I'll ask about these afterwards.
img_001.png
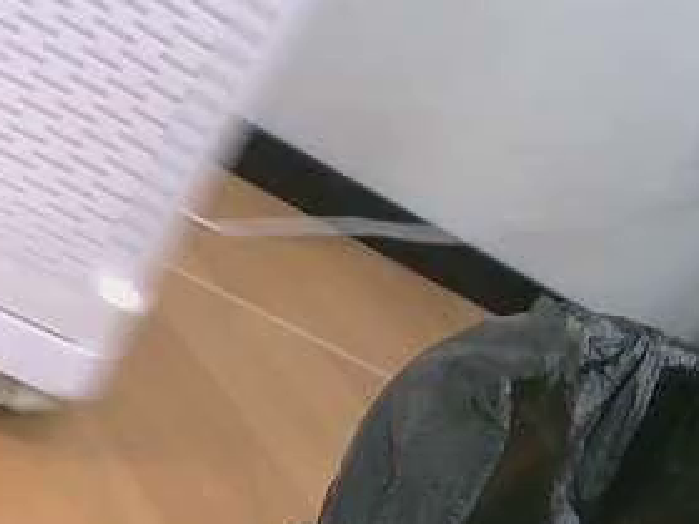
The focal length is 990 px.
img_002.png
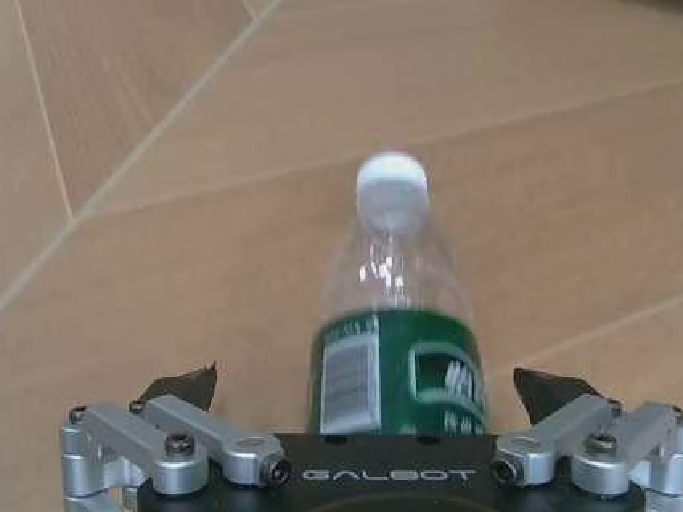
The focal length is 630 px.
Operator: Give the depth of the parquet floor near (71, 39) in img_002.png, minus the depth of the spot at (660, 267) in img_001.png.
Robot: -30.9 in
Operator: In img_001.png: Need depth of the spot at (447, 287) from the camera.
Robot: 45.7 in
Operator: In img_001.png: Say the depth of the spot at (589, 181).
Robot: 43.7 in
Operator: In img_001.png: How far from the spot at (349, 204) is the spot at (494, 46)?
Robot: 8.9 in
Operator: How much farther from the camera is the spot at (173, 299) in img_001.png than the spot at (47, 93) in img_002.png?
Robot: 19.8 in
